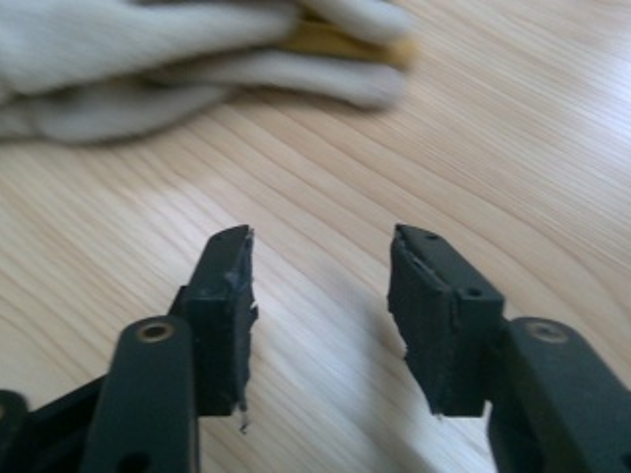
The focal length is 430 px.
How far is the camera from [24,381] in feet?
0.355

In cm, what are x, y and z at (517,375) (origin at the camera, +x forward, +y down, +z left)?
(6.5, 2.0, -2.9)

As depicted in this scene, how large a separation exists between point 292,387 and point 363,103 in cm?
10.5

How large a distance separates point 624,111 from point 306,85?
0.385ft

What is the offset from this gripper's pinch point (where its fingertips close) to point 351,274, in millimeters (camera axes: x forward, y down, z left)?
(15, 5, -10)

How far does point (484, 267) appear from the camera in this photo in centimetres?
13.1

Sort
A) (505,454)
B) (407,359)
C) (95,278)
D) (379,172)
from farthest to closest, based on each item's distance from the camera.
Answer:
(379,172) > (95,278) > (407,359) > (505,454)

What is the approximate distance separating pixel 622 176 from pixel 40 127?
20.2cm

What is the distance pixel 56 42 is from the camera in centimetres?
12.5

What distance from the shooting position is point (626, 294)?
0.419 feet

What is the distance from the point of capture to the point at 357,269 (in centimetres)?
12.9

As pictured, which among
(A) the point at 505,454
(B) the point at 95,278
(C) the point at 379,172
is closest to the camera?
(A) the point at 505,454

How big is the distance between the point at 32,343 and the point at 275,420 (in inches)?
2.78

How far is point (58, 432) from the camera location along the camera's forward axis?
0.058 metres

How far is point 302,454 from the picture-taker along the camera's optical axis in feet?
0.338

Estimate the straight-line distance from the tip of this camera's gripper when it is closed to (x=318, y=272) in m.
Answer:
0.016

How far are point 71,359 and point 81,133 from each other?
0.267ft

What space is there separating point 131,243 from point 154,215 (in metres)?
0.012

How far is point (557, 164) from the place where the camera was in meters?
0.151

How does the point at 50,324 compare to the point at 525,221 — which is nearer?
the point at 50,324

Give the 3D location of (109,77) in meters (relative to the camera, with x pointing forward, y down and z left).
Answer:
(0.136, -0.052, 0.068)

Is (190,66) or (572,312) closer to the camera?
(572,312)

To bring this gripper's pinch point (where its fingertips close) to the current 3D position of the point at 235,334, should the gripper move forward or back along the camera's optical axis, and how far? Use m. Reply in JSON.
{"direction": "back", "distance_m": 0.039}

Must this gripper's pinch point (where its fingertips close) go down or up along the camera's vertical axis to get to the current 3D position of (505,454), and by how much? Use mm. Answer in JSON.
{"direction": "down", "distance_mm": 28}

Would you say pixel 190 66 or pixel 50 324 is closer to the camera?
pixel 50 324

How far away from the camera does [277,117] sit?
0.161m

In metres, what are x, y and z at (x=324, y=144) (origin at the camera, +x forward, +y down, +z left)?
(0.154, -0.033, -0.003)
